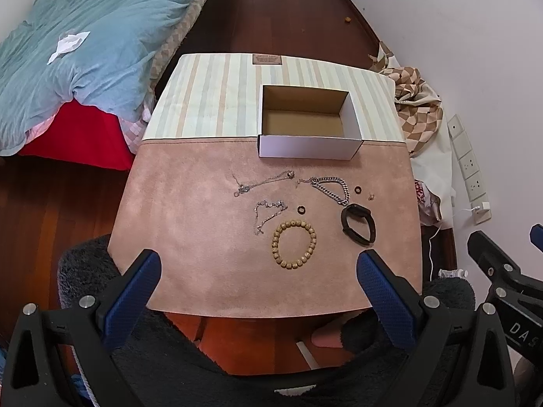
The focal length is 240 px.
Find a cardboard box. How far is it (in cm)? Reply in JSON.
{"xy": [302, 121], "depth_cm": 47.4}
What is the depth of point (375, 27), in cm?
130.1
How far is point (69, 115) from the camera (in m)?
0.500
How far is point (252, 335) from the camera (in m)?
0.671
